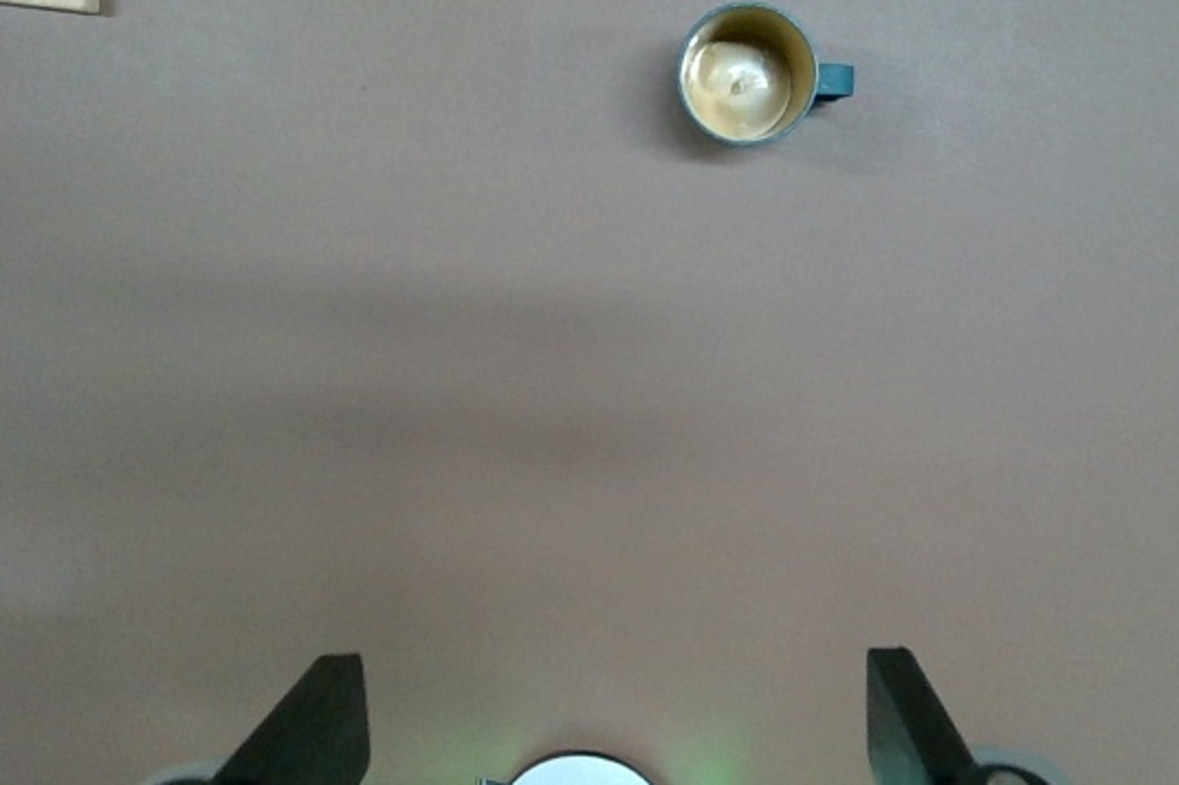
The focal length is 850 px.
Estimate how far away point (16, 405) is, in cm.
65.2
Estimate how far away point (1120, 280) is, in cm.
61.7
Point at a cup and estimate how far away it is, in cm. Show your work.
Pixel: (751, 75)
Edges: (687, 109), (806, 37)
Size in pixels = √((806 - 687)² + (109 - 37)²) = 139 px
Real size ≈ 9.1 cm
Distance = focal length · real size / size in pixels = 850 · 9.1 / 139 = 55.6 cm
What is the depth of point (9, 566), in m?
0.682
